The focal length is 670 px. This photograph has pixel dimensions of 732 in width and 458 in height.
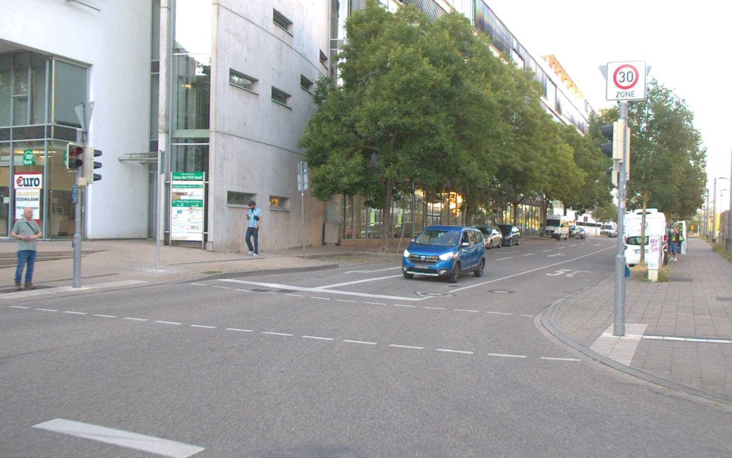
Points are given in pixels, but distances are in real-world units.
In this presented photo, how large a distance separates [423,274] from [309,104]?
46.5 ft

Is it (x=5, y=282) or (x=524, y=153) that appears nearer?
(x=5, y=282)

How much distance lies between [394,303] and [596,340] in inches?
232

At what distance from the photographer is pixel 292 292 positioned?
16.8m

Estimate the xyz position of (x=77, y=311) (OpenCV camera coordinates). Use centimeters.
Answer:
(-534, 145, 1239)

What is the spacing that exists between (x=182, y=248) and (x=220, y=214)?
1.89 m

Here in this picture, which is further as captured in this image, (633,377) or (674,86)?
(674,86)

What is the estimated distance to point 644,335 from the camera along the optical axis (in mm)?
10747

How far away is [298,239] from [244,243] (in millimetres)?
5184

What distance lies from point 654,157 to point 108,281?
1969cm

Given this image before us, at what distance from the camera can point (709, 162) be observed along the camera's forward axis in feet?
122

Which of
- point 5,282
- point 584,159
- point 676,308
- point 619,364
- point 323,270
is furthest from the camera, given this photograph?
point 584,159

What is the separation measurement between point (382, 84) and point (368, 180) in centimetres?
405

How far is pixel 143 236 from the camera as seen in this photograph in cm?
2788

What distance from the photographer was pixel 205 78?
92.0 feet

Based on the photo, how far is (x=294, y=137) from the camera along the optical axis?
1177 inches

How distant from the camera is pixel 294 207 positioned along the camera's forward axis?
3008cm

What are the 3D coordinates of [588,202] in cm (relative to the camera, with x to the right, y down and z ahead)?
(2230, -251, 6653)

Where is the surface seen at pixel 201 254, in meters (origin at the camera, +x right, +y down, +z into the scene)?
(-5.68, 0.84, 23.10)

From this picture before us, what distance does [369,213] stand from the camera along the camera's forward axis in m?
38.7

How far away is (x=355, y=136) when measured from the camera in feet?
102

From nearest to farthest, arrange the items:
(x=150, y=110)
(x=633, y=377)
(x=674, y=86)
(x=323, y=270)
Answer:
(x=633, y=377)
(x=323, y=270)
(x=674, y=86)
(x=150, y=110)

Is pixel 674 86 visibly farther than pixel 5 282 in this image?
Yes
